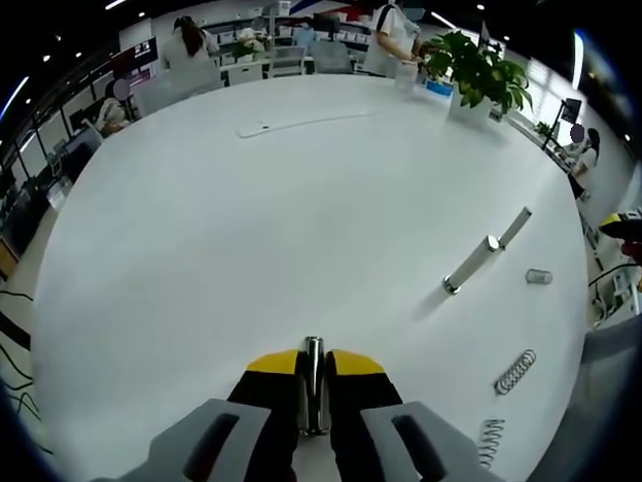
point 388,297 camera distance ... 15 centimetres
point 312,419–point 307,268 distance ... 10 centimetres
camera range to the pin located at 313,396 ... 9 centimetres
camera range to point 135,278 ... 14 centimetres
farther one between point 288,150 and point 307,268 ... Point 288,150
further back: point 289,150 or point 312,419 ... Point 289,150
